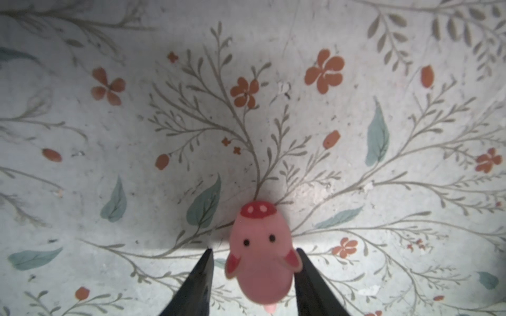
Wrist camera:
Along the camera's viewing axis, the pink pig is 7.9 cm out.
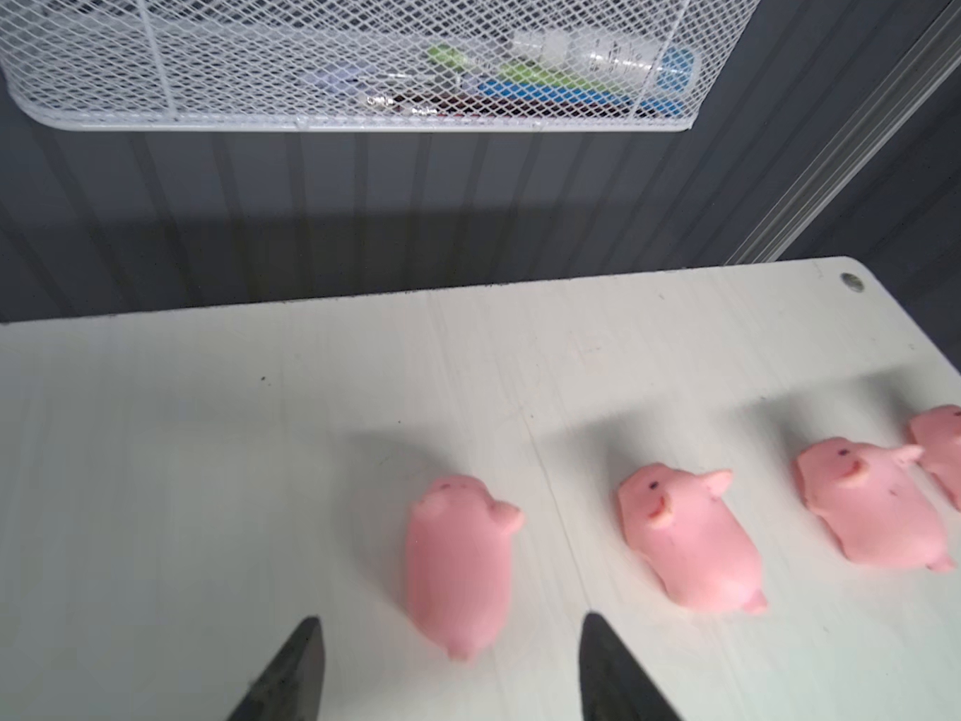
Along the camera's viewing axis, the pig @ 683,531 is 14.8 cm out.
